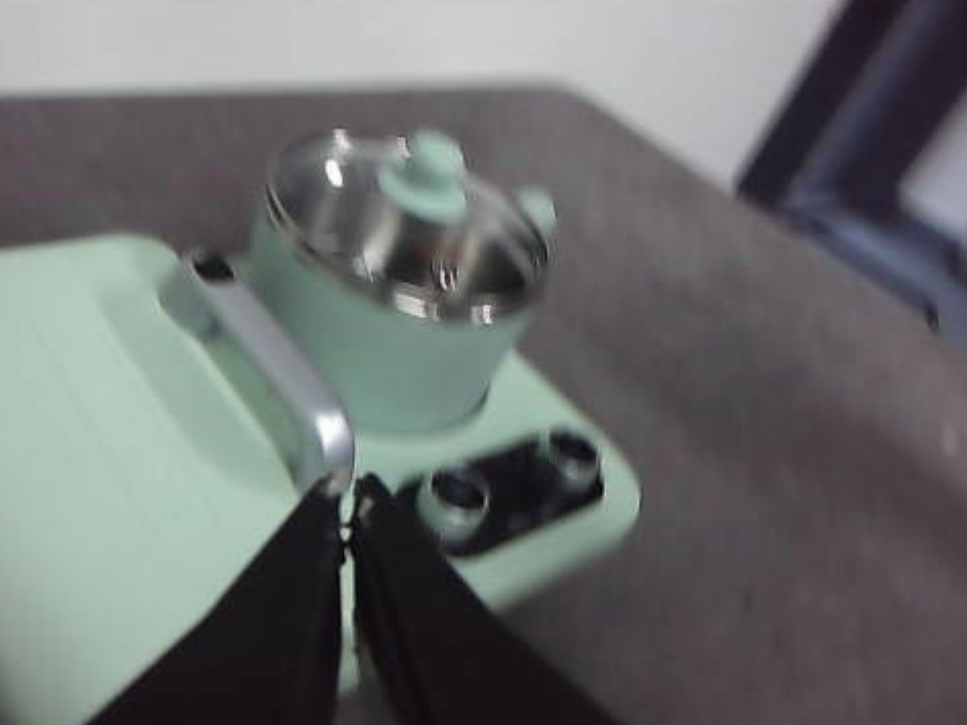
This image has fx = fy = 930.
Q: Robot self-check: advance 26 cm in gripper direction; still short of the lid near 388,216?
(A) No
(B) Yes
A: B
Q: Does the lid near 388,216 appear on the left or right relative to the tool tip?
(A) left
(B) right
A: B
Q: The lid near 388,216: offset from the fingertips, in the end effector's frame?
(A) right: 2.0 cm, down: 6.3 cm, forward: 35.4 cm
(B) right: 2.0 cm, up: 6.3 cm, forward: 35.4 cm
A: A
